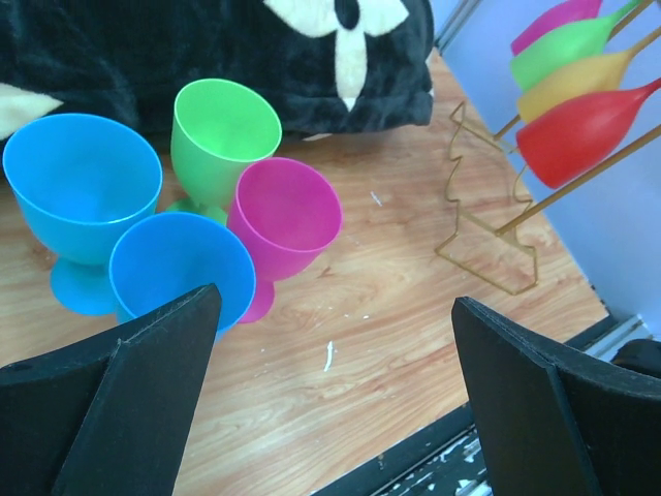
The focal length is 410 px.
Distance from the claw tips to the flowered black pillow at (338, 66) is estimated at 33 cm.
